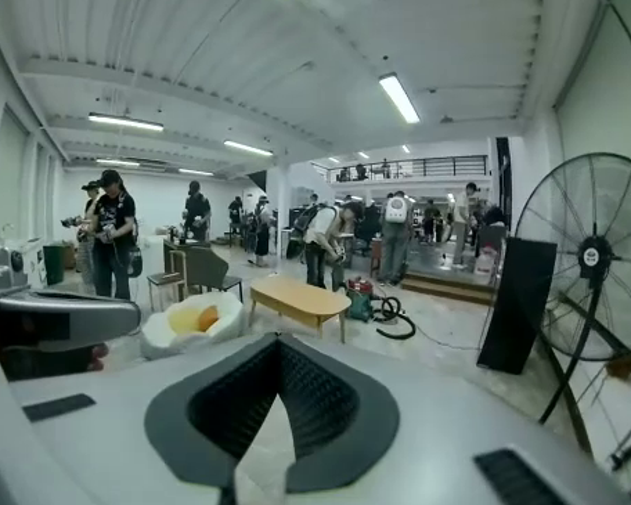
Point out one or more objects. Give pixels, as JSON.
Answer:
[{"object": "standing fan", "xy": [592, 255]}]

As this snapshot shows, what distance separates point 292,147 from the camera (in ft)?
16.562

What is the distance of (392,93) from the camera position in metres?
2.081

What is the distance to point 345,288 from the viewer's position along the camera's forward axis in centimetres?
266.0

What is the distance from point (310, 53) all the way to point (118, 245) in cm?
305.7

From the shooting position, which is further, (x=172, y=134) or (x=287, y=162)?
(x=287, y=162)

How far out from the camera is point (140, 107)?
2.354 metres

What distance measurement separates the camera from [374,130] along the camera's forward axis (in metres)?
4.100

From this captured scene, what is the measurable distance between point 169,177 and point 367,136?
5728mm

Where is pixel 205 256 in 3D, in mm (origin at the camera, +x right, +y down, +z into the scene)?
(-1155, 59, 2026)

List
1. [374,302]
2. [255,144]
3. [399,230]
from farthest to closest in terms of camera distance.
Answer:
[255,144] > [399,230] > [374,302]

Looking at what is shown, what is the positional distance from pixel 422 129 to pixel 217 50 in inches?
156.18

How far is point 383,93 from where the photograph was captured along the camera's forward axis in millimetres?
2658

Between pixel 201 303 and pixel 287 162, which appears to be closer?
pixel 201 303

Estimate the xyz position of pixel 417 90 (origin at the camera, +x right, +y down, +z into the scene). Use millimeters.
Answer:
(1580, -2298, 2477)

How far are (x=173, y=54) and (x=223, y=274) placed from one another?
2.660 metres

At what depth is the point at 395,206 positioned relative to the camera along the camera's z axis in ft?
11.372

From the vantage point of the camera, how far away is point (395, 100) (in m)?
2.228
